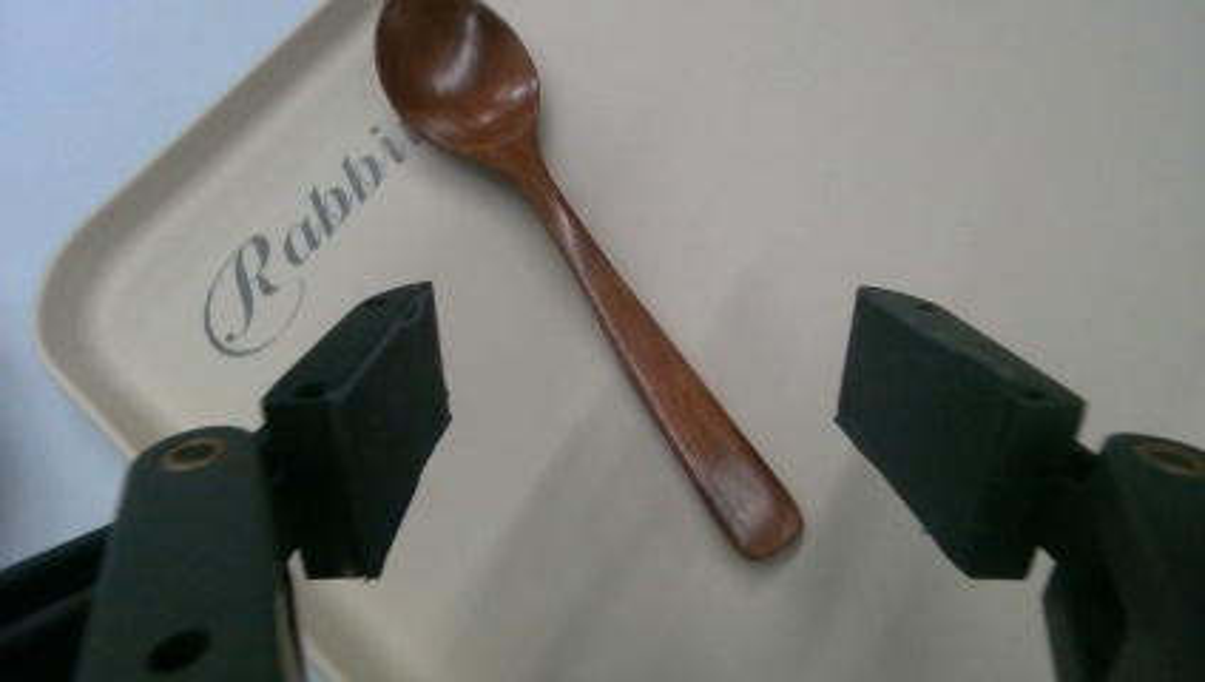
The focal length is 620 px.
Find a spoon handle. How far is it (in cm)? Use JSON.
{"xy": [751, 504], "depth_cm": 12.9}
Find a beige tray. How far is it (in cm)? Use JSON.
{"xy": [942, 149], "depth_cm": 15.8}
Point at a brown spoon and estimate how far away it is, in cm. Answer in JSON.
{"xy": [453, 61], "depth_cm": 17.9}
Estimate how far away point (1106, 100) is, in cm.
15.7
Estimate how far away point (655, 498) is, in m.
0.14
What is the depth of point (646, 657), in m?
0.12
